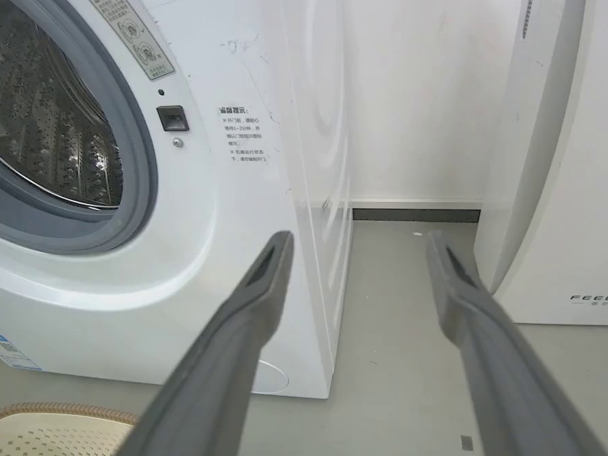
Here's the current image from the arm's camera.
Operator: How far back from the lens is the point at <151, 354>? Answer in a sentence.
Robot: The camera's distance to the point at <151, 354> comes out to 21.6 inches.
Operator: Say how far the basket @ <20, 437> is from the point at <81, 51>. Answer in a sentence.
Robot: The straight-line distance between the basket @ <20, 437> and the point at <81, 51> is 20.8 inches.
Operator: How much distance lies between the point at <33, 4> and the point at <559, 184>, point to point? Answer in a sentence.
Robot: The vector from the point at <33, 4> to the point at <559, 184> has a length of 22.3 inches.
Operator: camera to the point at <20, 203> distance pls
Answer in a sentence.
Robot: The image puts the point at <20, 203> at a depth of 19.7 inches.
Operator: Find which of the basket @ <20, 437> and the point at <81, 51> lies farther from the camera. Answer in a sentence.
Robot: Out of the basket @ <20, 437> and the point at <81, 51>, the one further from the camera is the basket @ <20, 437>.
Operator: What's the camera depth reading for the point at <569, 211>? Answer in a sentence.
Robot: The scene depth at the point at <569, 211> is 16.3 inches.
